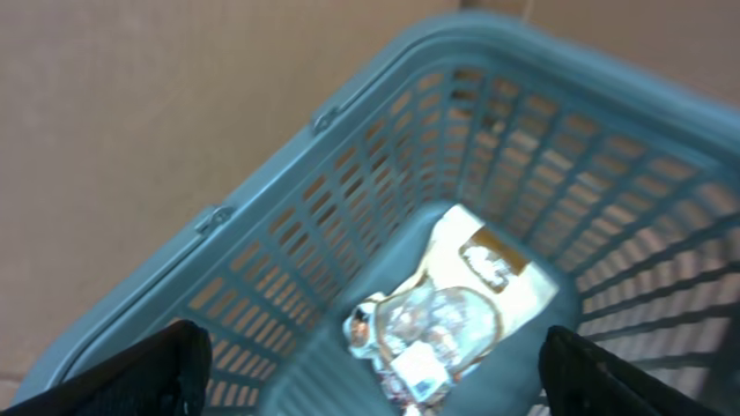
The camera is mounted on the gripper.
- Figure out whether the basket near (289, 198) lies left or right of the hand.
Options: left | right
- left
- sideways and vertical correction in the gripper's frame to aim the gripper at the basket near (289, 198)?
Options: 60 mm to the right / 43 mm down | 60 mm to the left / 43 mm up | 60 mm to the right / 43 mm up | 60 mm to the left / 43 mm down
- 60 mm to the left / 43 mm down
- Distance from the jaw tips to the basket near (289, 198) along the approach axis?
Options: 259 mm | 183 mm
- 183 mm
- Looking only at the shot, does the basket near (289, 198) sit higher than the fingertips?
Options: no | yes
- yes
